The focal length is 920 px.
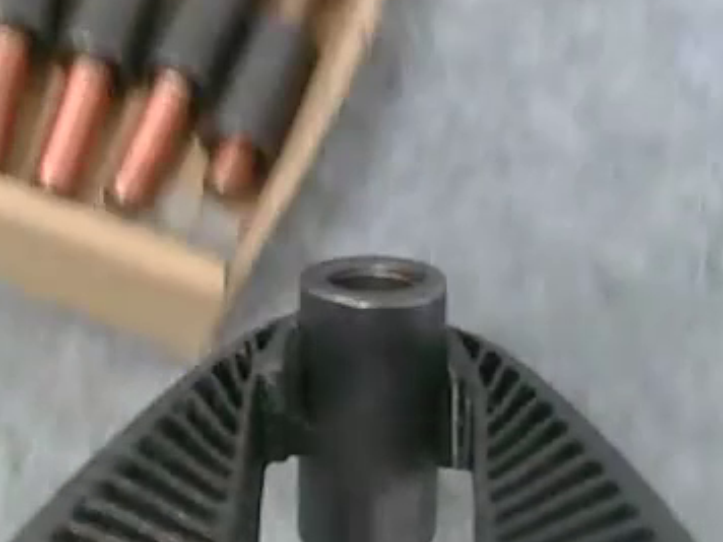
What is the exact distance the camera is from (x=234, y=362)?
0.380ft

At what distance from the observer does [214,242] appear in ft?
0.687

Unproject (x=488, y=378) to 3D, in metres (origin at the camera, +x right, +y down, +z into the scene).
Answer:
(0.016, 0.014, 0.118)

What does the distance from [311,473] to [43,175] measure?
108mm

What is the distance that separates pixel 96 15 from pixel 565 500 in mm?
159

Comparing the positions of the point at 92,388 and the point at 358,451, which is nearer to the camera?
the point at 358,451

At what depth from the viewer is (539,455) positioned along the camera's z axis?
0.099 meters

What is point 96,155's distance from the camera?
21.0 cm

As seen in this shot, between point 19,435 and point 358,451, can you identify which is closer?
point 358,451

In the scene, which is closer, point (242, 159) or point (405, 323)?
point (405, 323)

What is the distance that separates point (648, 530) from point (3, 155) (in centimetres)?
16.0

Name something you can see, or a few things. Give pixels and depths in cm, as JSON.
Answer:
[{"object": "black sleeve", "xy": [368, 421], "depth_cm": 11.5}]

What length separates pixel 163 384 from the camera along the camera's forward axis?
19.6cm

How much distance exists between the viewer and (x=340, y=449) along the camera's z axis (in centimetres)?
11.7

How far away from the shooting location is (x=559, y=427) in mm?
104

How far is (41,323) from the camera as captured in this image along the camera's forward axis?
0.195 meters

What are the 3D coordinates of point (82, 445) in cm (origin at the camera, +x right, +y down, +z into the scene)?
(-5.4, 3.4, 18.7)

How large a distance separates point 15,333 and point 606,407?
0.437 ft
